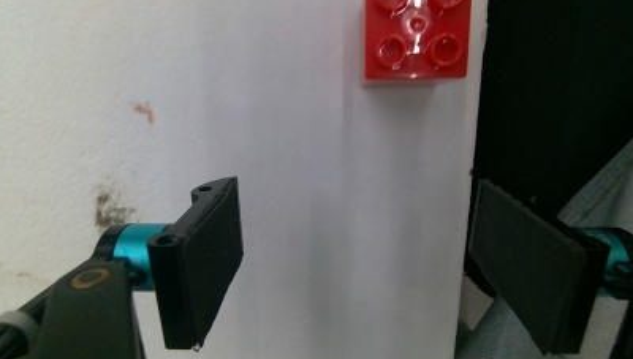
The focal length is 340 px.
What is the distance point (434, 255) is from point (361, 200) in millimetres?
43

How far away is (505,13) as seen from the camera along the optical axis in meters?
0.21

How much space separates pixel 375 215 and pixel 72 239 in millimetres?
157

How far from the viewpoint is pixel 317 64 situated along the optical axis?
0.15 metres

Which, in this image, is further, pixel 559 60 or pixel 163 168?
pixel 559 60

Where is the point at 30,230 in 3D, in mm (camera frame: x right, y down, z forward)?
(-150, 27, 182)

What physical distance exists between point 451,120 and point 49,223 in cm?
20.5

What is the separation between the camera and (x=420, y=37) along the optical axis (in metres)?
0.10

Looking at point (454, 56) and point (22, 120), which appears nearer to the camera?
point (454, 56)

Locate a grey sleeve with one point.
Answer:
(613, 207)

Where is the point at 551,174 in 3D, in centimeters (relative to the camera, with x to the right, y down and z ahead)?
(15.9, -0.3, 22.8)

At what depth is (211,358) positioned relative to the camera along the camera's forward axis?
0.605 feet

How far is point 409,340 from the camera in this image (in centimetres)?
16.7

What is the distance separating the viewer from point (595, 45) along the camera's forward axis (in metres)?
0.21

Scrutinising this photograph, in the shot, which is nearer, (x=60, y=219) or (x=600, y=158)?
(x=60, y=219)

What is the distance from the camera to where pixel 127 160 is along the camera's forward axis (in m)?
0.17

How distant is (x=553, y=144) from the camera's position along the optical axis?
224 mm

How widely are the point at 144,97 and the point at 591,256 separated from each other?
0.561 feet
